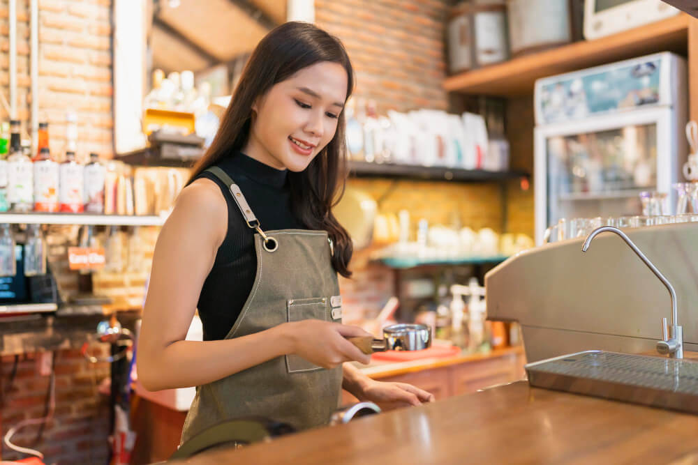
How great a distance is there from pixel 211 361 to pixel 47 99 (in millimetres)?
2230

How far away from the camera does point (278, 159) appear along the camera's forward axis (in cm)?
147

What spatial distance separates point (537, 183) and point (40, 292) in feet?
9.44

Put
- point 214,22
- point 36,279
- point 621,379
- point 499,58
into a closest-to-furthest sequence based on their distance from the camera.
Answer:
1. point 621,379
2. point 36,279
3. point 214,22
4. point 499,58

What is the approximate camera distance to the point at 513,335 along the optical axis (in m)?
3.94

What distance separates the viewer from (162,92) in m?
2.92

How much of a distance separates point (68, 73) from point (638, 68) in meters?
2.90

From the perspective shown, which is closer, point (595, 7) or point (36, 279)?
point (36, 279)

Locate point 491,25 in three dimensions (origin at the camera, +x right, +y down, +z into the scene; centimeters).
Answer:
(96, -140, 427)

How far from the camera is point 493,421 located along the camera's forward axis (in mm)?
985

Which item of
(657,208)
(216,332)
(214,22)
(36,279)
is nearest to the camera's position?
(216,332)

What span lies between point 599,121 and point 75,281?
2906mm

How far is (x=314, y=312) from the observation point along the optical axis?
1.46m

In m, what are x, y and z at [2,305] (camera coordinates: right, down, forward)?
(-1.39, 0.29, 2.54)

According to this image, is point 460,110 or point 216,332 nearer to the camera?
point 216,332

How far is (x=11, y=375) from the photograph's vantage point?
281 cm

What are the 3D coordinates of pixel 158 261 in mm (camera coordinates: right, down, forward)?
(-374, 56, 1245)

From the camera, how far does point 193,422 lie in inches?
55.0

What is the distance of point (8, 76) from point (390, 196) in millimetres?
2341

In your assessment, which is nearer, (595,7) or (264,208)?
(264,208)

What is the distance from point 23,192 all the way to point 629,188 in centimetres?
306

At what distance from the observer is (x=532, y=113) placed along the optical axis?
4.68m

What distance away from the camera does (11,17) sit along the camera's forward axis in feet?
9.29
